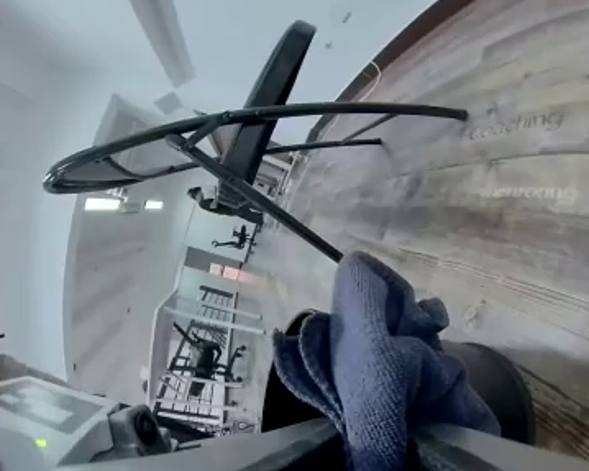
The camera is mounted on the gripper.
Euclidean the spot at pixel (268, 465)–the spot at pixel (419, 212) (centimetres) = 56.0
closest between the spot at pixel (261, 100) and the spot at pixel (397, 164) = spot at pixel (261, 100)
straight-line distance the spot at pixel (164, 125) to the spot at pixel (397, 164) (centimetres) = 59.2
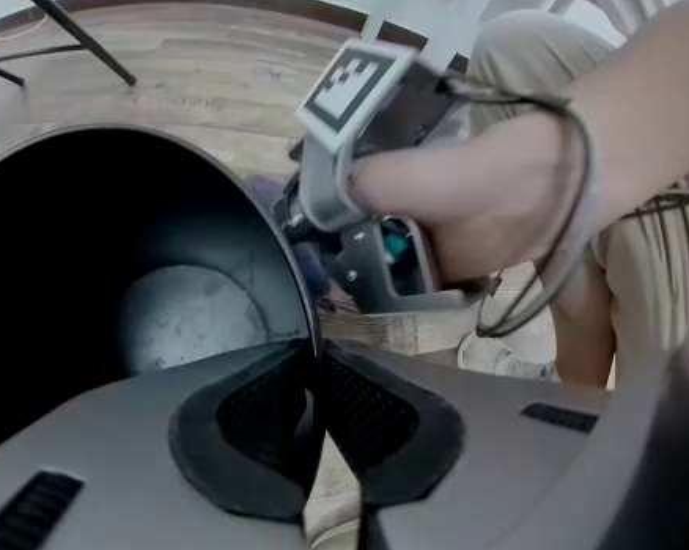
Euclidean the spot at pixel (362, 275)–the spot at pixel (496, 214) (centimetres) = 6.9
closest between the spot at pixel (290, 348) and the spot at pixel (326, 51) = spot at pixel (290, 348)
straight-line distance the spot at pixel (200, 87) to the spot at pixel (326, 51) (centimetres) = 46.0
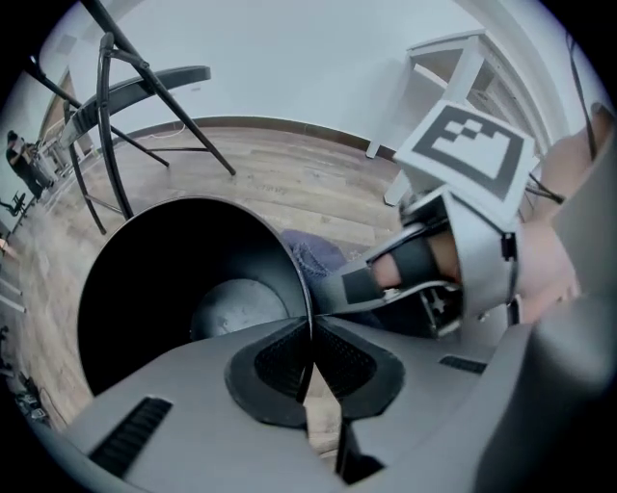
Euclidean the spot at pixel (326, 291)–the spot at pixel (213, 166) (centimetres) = 76.1
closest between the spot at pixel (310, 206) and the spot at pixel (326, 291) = spot at pixel (326, 291)
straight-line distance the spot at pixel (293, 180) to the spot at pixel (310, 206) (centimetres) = 16.4
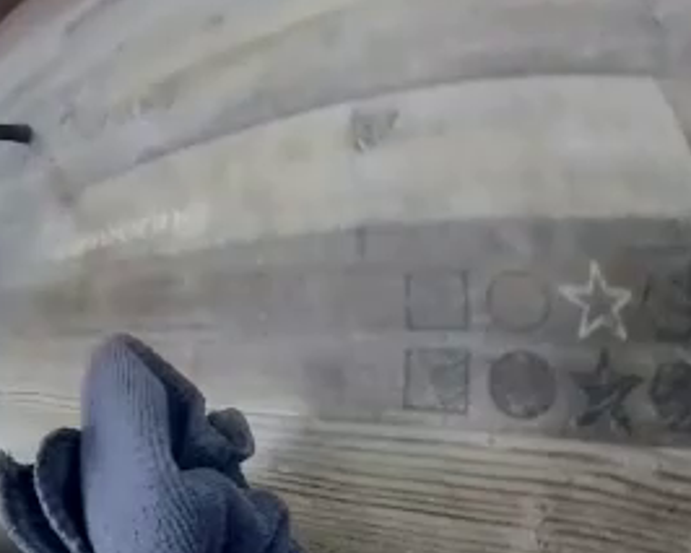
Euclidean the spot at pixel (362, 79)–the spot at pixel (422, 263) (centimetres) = 14.1
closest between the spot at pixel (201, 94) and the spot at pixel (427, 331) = spot at pixel (427, 331)
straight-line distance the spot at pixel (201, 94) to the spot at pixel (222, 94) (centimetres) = 2.3
